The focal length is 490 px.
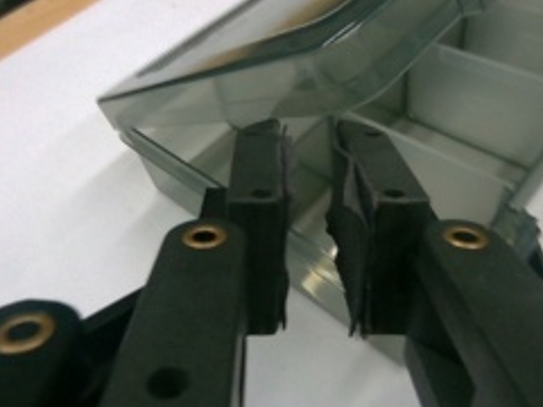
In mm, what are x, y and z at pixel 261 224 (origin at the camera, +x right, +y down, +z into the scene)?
(-2, 3, 82)

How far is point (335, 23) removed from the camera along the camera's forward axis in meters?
0.098

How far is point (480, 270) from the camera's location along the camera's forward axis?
0.223ft

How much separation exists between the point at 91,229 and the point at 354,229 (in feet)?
0.478

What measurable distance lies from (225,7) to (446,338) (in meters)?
0.275

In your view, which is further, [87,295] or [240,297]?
[87,295]

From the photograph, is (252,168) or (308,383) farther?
(308,383)

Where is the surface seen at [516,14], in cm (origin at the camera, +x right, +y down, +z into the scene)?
(10.3, -7.9, 20.2)

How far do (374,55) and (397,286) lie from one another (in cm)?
4.8

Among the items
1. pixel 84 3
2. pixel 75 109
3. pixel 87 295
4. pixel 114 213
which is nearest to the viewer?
pixel 87 295

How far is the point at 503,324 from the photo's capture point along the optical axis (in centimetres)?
5.8

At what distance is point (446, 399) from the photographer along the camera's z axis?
7.3 cm

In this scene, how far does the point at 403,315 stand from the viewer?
0.087 metres

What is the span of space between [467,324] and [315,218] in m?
0.129

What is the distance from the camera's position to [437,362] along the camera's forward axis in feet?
0.255

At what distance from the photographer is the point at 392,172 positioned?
0.291ft

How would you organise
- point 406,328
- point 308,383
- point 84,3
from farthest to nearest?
point 84,3, point 308,383, point 406,328

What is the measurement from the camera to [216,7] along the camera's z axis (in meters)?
0.305

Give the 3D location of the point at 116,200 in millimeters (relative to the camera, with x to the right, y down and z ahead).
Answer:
(-67, -2, 214)

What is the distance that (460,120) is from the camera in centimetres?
19.7

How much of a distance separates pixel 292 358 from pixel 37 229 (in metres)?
0.125

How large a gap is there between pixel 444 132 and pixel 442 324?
149 millimetres

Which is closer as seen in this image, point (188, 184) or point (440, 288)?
point (440, 288)
